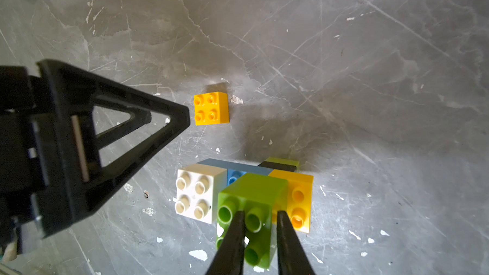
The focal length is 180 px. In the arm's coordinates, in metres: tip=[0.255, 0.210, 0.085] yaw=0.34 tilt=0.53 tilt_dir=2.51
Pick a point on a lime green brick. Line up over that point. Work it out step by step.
Lime green brick: at (278, 160)
Where the gripper would land: (260, 219)
Offset right in the image ~ -0.008 m, after correcting for the viewing angle (in raw pixels, the point is right of the landing spot)
Offset up in the image ~ 0.010 m
Image right, in the arm's axes = (cos(yaw), sin(yaw)) = (cos(0.34), sin(0.34)) = (0.943, 0.333)
Image up, in the arm's axes = (-sin(yaw), cos(yaw)) = (-0.333, 0.943)
Move = offset right * image right + offset up * image up = -0.008 * (0.943, 0.333) + 0.010 * (-0.333, 0.943) = (-0.011, 0.007) m
New position = tip + move = (0.255, 0.210) + (-0.011, 0.007) = (0.244, 0.217) m
Distance to move = sqrt((-0.011)**2 + 0.007**2) = 0.013 m
Already lined up (within 0.02 m)? 0.013 < 0.02, so yes
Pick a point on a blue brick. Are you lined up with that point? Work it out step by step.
Blue brick: at (236, 169)
Where the gripper would land: (260, 219)
Offset right in the image ~ -0.028 m
Offset up in the image ~ 0.013 m
Image right, in the arm's axes = (cos(yaw), sin(yaw)) = (cos(0.34), sin(0.34)) = (0.943, 0.333)
Image up, in the arm's axes = (-sin(yaw), cos(yaw)) = (-0.333, 0.943)
Move = offset right * image right + offset up * image up = -0.028 * (0.943, 0.333) + 0.013 * (-0.333, 0.943) = (-0.031, 0.003) m
New position = tip + move = (0.255, 0.210) + (-0.031, 0.003) = (0.224, 0.213) m
Distance to move = sqrt((-0.031)**2 + 0.003**2) = 0.031 m
Lined up (within 0.02 m)? 0.031 >= 0.02, so no
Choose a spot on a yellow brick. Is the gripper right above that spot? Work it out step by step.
Yellow brick: at (211, 104)
Where the gripper would land: (260, 219)
Offset right in the image ~ -0.074 m
Offset up in the image ~ 0.059 m
Image right, in the arm's axes = (cos(yaw), sin(yaw)) = (cos(0.34), sin(0.34)) = (0.943, 0.333)
Image up, in the arm's axes = (-sin(yaw), cos(yaw)) = (-0.333, 0.943)
Move = offset right * image right + offset up * image up = -0.074 * (0.943, 0.333) + 0.059 * (-0.333, 0.943) = (-0.089, 0.031) m
New position = tip + move = (0.255, 0.210) + (-0.089, 0.031) = (0.166, 0.241) m
Distance to move = sqrt((-0.089)**2 + 0.031**2) = 0.094 m
Lined up (within 0.02 m)? 0.094 >= 0.02, so no
